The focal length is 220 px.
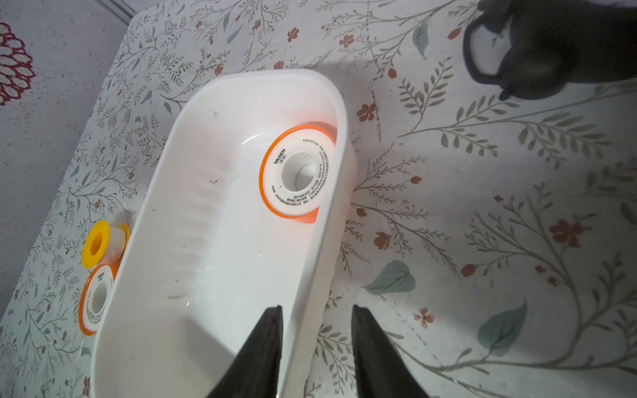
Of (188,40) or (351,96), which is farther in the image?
(188,40)

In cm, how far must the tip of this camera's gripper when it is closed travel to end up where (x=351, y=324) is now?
7.3

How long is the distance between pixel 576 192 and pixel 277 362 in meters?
0.174

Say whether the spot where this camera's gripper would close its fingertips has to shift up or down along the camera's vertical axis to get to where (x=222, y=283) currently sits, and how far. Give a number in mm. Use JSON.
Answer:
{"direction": "down", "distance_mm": 27}

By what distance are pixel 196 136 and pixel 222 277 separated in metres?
0.125

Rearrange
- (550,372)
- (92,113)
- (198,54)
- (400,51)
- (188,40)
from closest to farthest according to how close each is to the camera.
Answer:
(550,372) < (400,51) < (198,54) < (188,40) < (92,113)

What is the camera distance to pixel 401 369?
6.3 centimetres

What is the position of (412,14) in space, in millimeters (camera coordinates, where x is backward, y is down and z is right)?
(-195, -148, 85)

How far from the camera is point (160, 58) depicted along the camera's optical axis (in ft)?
1.308

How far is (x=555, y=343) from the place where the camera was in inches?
4.42

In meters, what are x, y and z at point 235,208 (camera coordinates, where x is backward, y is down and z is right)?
(-0.226, 0.013, -0.081)

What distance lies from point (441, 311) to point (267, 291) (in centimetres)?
12.9

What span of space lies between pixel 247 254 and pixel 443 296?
0.516 ft

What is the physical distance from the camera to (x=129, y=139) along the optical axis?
37.4cm

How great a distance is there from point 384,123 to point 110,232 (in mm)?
351

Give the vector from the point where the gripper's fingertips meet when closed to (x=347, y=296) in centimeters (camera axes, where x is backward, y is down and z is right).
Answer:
(-6.6, 1.8, 2.2)

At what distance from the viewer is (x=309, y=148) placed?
6.92 inches

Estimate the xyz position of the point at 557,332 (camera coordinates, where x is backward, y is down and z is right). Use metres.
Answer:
(-0.113, 0.066, 0.123)

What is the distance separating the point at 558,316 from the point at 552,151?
0.085 m

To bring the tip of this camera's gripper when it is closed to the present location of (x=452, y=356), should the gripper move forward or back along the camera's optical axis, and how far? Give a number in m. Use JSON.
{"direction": "forward", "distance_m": 0.033}

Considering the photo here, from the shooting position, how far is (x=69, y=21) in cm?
48.7

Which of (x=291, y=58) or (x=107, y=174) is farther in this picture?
(x=107, y=174)

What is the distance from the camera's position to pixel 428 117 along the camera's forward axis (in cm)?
16.7

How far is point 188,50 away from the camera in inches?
14.15

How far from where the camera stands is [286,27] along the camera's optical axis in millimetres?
266

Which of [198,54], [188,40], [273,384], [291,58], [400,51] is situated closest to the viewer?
[273,384]

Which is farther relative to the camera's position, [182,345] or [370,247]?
[182,345]
